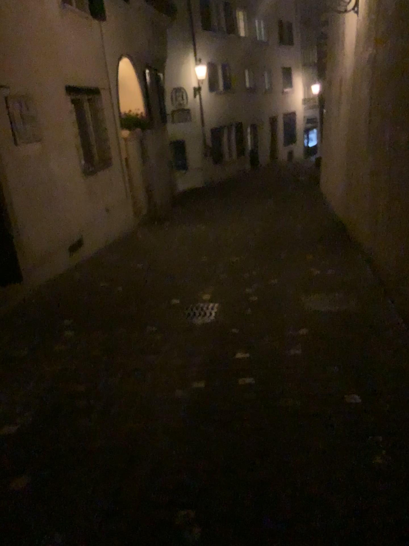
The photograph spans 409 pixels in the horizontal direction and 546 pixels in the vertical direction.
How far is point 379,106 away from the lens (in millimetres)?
4551

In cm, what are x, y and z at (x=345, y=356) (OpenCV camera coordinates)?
(102, 64, 328)

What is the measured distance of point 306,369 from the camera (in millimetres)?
3152

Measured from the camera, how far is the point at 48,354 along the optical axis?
3.75 m

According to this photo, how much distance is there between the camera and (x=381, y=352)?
129 inches

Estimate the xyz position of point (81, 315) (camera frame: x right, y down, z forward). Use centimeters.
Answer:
(-125, 49, 464)

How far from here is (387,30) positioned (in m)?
4.28

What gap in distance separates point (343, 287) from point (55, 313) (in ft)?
10.0

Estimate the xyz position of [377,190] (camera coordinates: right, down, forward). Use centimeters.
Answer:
(181, -80, 476)

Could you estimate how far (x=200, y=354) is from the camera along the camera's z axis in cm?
360

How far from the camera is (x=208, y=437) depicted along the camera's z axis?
2492 millimetres

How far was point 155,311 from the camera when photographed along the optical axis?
466cm

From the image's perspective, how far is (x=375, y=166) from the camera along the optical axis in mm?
4781

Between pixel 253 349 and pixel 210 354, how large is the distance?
336mm
